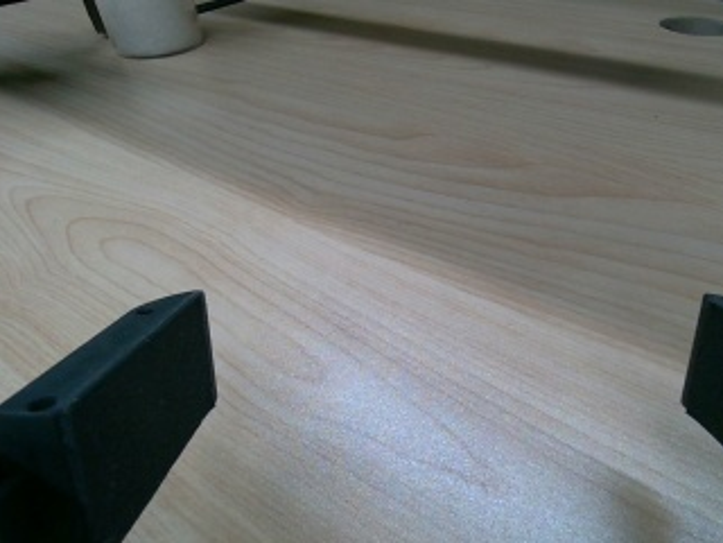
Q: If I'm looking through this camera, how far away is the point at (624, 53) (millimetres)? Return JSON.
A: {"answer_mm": 390}
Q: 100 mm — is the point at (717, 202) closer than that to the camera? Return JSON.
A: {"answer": false}
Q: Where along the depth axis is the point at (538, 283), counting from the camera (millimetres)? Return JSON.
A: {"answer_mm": 194}
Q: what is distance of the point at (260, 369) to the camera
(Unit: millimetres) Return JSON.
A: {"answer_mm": 174}
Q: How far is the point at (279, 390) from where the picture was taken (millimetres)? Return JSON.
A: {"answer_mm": 166}
